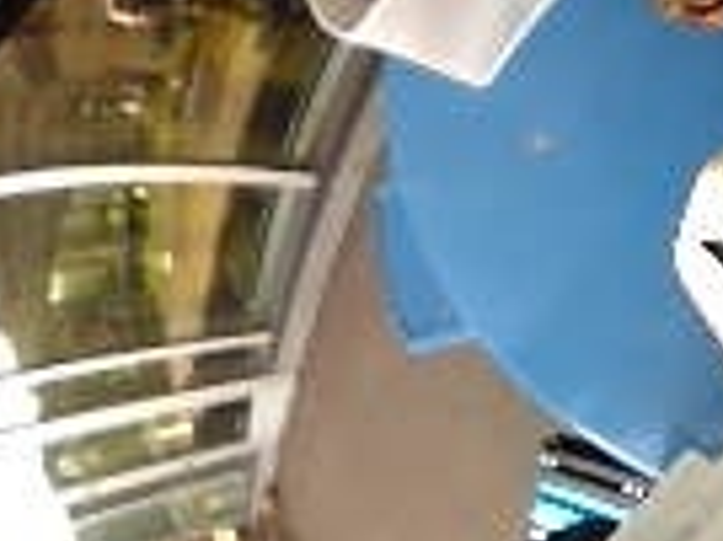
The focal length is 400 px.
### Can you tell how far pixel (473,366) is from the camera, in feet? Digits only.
4.8

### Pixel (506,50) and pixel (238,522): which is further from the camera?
pixel (238,522)

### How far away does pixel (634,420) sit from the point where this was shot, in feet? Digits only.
0.9

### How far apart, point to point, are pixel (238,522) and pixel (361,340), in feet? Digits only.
11.3

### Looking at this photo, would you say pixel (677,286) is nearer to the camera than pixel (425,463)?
Yep

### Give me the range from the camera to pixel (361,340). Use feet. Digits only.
7.1

